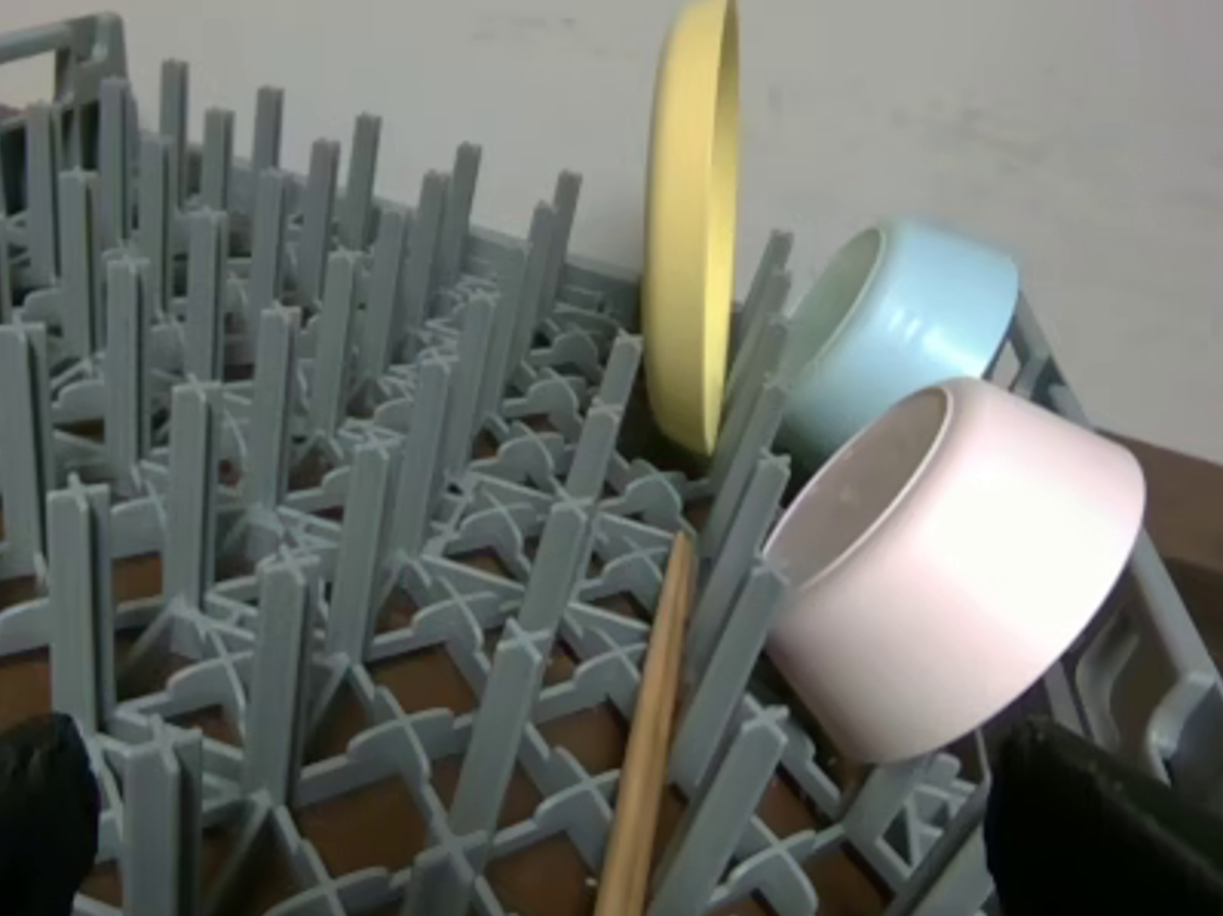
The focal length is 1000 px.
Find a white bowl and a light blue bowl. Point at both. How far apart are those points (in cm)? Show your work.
White bowl: pixel (954, 540), depth ≈ 24.5 cm
Light blue bowl: pixel (911, 298), depth ≈ 36.6 cm
Difference in the image plane ≈ 8.3 cm
Depth difference = 36.6 - 24.5 = 12.1 cm
Total distance = √(difference in the image plane² + depth difference²) = √(8.3² + 12.1²) = 14.7 cm
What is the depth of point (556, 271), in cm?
52.3
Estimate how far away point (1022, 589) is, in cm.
23.9
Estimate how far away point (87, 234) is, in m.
0.437
